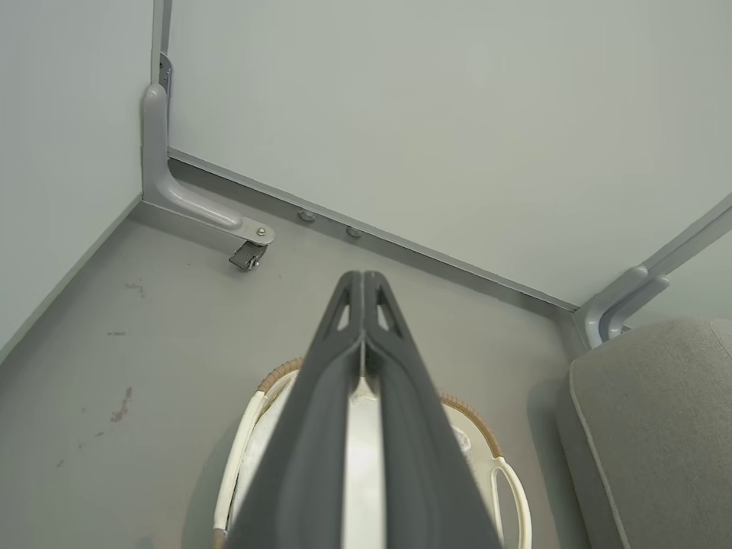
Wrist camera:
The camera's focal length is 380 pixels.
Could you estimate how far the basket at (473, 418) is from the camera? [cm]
About 46.2 cm.
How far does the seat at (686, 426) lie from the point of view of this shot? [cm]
Approximately 45.7 cm.
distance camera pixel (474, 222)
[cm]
I'd say 72.6 cm.
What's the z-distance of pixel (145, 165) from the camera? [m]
Looks like 0.512 m.
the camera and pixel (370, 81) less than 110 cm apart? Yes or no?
yes
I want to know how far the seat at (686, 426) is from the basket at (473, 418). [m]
The distance is about 0.263 m.
